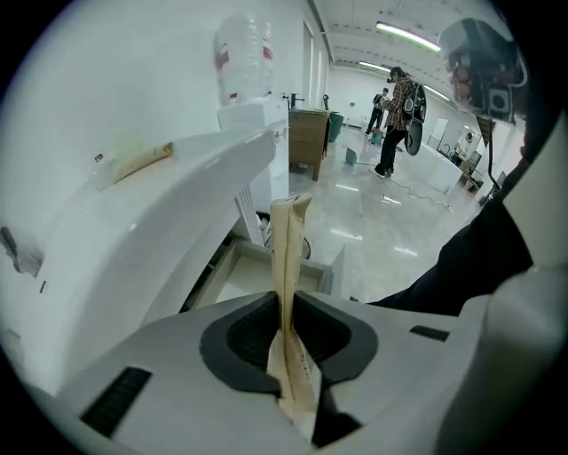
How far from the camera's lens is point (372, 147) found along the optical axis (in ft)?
9.227

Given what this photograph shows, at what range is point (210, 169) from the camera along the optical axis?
0.343 feet

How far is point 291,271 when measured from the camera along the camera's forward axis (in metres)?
0.103

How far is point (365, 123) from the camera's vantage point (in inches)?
139.75

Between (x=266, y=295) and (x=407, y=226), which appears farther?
(x=407, y=226)

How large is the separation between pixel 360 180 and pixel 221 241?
6.394 feet

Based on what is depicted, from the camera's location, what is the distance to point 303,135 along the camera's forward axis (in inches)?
47.61

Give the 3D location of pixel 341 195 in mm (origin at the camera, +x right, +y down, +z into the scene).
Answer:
(629, -349, 1412)

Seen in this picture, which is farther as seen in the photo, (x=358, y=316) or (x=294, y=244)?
(x=294, y=244)

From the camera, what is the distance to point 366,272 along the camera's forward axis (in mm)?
847

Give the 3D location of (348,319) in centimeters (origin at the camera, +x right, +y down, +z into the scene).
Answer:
(3.4, 5.1, 6.0)

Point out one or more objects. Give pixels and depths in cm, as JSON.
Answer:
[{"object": "packet", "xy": [288, 249], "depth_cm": 10.7}, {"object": "drawer", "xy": [257, 275], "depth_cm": 32.1}]

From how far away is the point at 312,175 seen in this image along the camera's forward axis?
1.558 m

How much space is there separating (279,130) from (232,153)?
71.3 centimetres

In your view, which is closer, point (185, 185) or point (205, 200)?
point (185, 185)

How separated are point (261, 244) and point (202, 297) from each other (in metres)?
0.202

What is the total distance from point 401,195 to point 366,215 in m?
0.902

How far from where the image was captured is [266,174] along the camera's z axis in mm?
732
